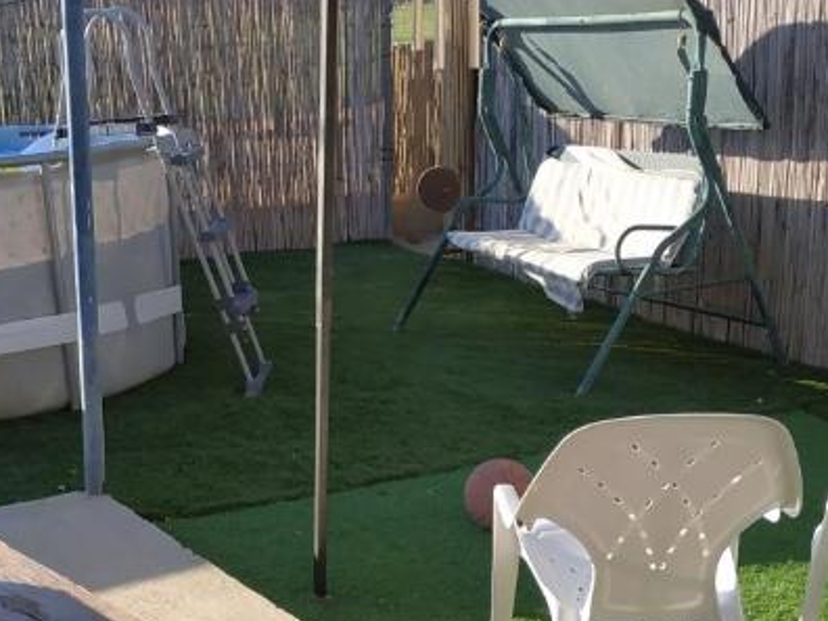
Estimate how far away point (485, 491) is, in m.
5.355
